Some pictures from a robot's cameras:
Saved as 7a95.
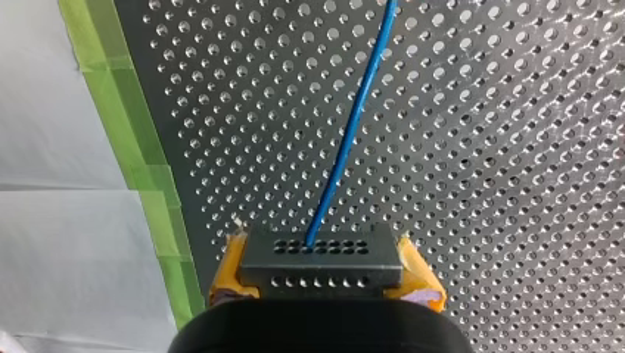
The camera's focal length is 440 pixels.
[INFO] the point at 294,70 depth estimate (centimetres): 37
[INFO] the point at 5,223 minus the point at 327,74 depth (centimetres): 13
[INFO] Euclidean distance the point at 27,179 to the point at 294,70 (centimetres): 31
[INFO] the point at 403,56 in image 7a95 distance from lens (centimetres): 35
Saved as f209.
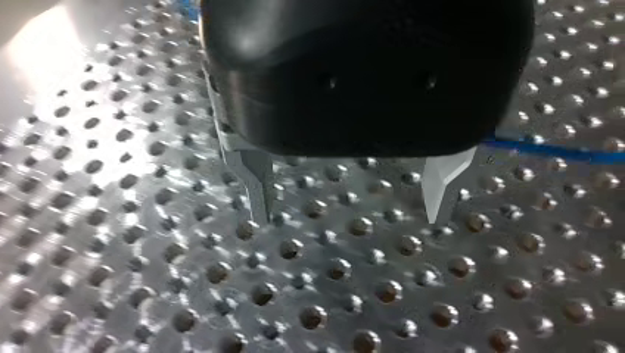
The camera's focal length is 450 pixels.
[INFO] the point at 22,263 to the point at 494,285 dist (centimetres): 18
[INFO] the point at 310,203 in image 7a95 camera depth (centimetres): 43
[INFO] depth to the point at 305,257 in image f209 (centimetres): 17
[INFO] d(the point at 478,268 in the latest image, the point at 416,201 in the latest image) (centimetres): 3
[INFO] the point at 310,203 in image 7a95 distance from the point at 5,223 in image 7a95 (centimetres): 35
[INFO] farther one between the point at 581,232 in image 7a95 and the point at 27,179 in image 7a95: point at 27,179 in image 7a95
